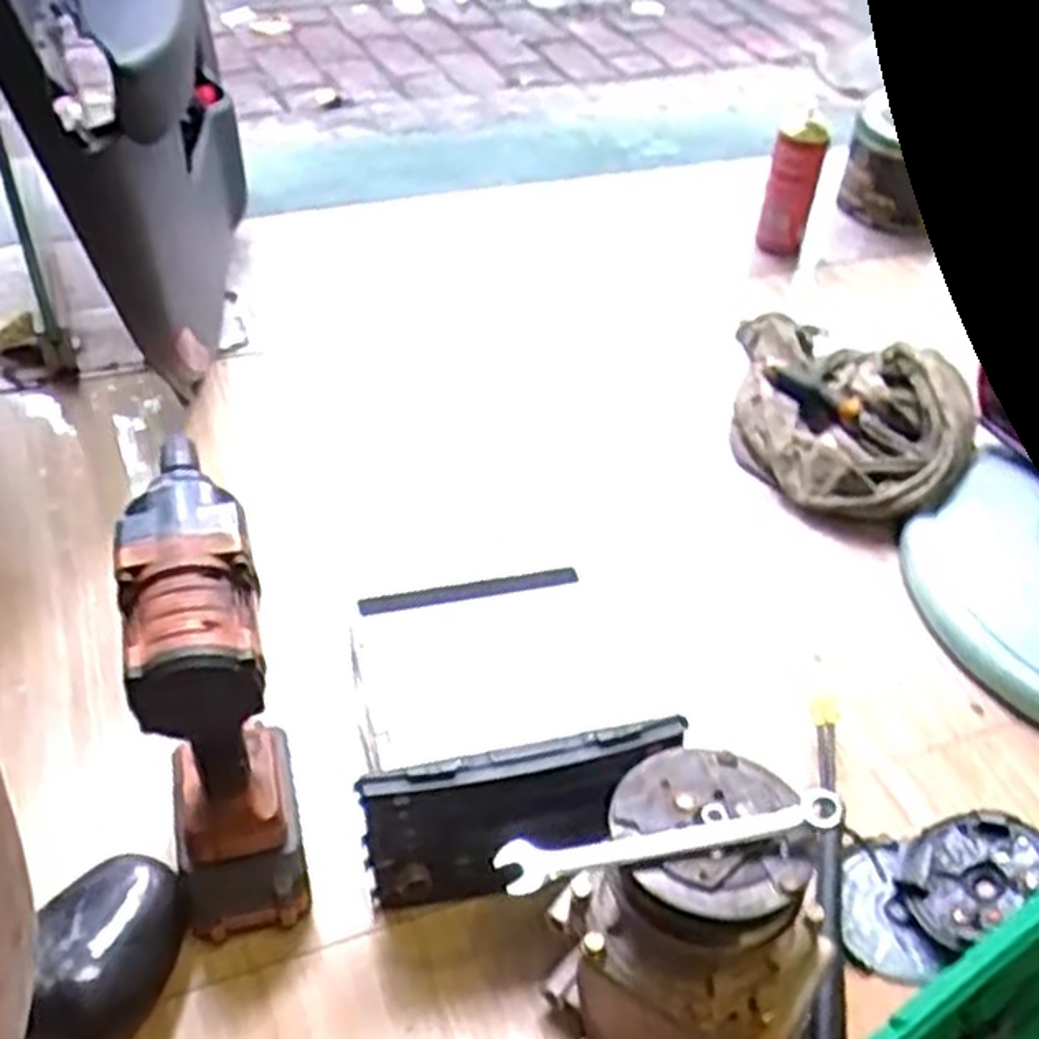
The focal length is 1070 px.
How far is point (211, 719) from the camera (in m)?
0.620
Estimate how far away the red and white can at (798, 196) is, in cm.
141.2
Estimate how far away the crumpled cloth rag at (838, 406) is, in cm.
110.0
